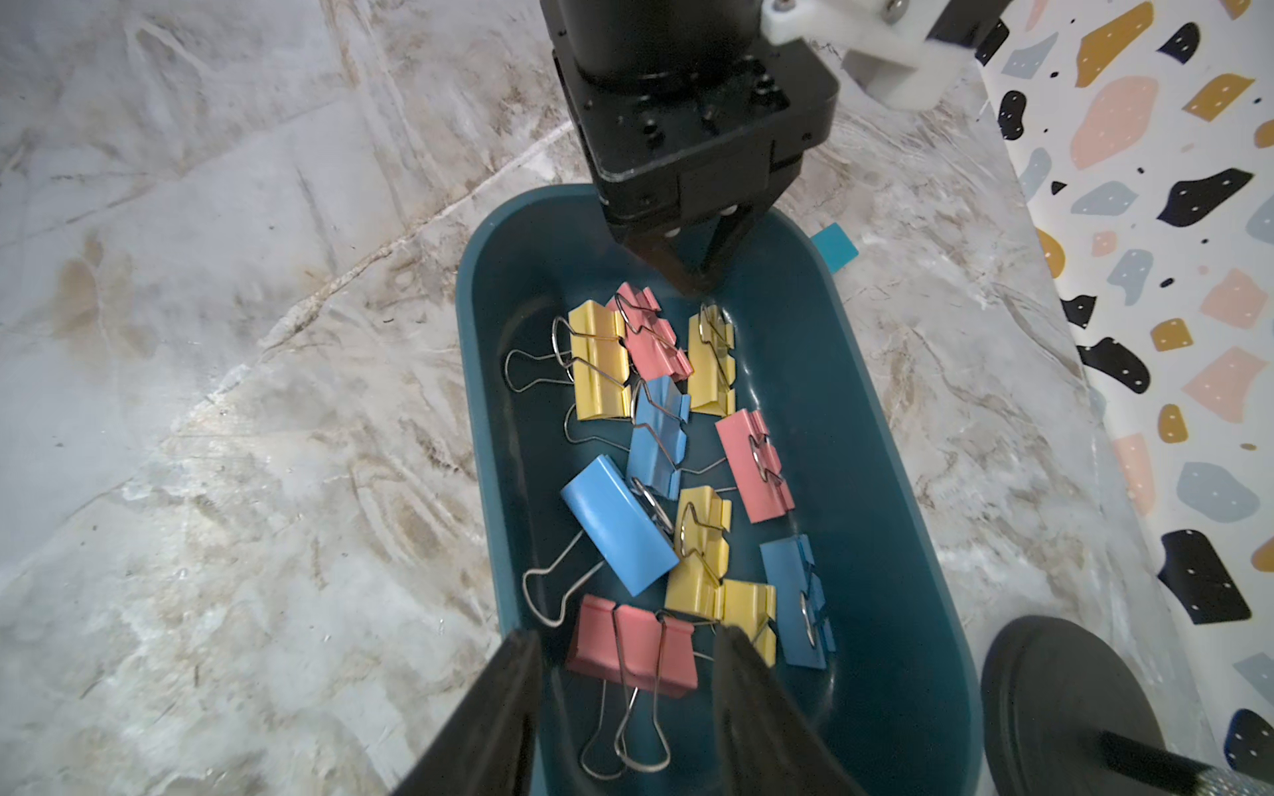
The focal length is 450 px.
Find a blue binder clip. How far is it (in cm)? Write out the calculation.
Position in the image: (657, 452)
Endpoints: (652, 490), (666, 376)
Apparent span = √((666 − 652)² + (490 − 376)²) = 115 px
Real span ≈ 5.2 cm
Depth = focal length × real span ÷ apparent span = 450 × 5.2 ÷ 115 = 20.3 cm
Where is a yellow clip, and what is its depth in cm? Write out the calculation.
Position in the image: (604, 399)
Endpoints: (596, 302), (604, 418)
Apparent span = √((604 − 596)² + (418 − 302)²) = 116 px
Real span ≈ 5.3 cm
Depth = focal length × real span ÷ apparent span = 450 × 5.3 ÷ 116 = 20.6 cm
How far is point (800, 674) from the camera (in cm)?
21.2
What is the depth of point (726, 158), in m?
0.120
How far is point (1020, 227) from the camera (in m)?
0.385
